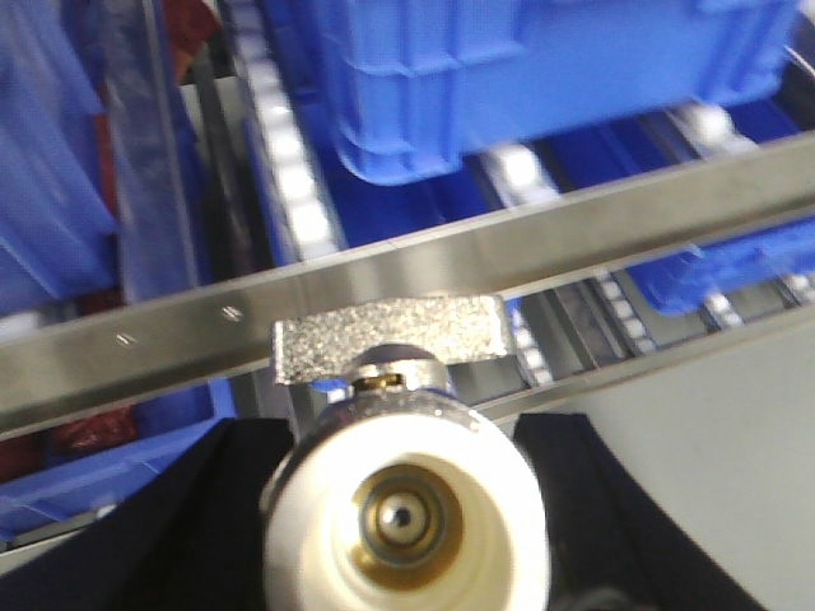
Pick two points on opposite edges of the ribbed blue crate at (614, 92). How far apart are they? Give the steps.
True size ~ 32.0 cm
Edge pixels: (326, 92), (771, 92)
Size in the image = 771 - 326 = 445 px
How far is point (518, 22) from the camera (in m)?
0.348
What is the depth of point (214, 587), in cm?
7.7
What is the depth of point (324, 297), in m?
0.365
